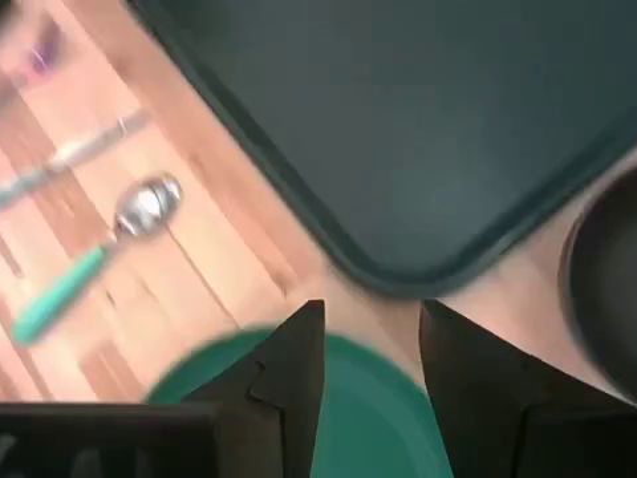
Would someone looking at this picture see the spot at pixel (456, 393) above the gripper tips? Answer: no
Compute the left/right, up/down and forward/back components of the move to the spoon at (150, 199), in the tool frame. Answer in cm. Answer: left 15.9, then down 3.6, then forward 24.7
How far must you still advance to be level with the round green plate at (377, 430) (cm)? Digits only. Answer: 13.9
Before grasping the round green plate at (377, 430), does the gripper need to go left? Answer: no
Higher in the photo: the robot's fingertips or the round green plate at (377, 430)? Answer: the robot's fingertips
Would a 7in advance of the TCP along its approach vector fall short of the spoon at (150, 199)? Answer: yes
